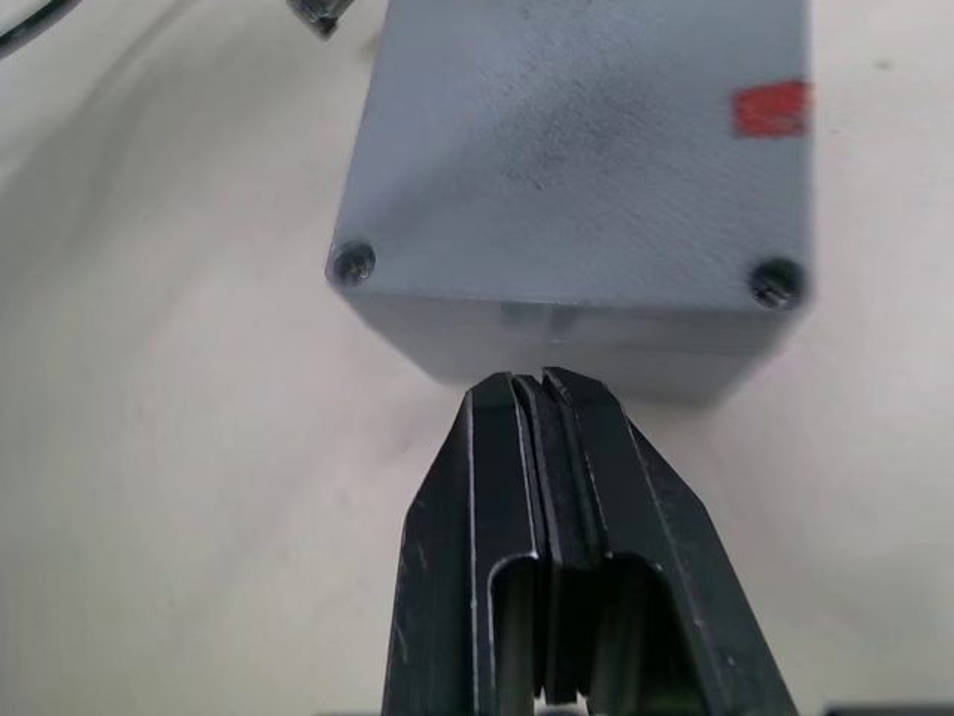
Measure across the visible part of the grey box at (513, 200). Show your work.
Real span: about 6.5 cm
Edges: (343, 200), (808, 200)
Apparent span = 808 - 343 = 465 px
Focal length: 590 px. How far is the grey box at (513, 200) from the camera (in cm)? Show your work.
Depth = focal length * real span / apparent span = 590 * 6.5 / 465 = 8.2 cm
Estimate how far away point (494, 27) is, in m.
0.092
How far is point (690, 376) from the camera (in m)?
0.096
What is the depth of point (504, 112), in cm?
8.7
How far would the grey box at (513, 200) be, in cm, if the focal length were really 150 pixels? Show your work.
Depth = focal length * real span / apparent span = 150 * 6.5 / 465 = 2.1 cm
